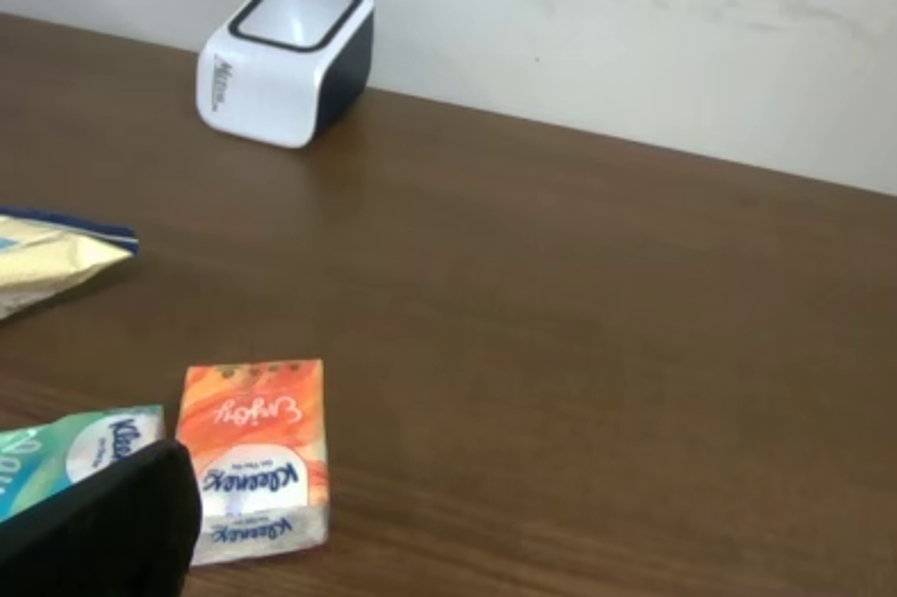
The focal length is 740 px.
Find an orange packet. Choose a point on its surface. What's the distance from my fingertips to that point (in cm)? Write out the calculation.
Where the fingertips would meet: pixel (551, 483), depth ≈ 9.5 cm
Orange packet: pixel (249, 429), depth ≈ 26.4 cm
Ahead = object depth - fingertip depth = 26.4 - 9.5 = 16.9 cm
Right of the fingertips ≈ -10.9 cm
Down from the fingertips ≈ 4.3 cm
Distance = √(ahead² + right² + down²) = √(16.9² + (-10.9)² + 4.3²) = 20.6 cm
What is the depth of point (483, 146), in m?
0.569
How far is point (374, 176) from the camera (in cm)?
50.3
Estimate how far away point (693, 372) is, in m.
0.380
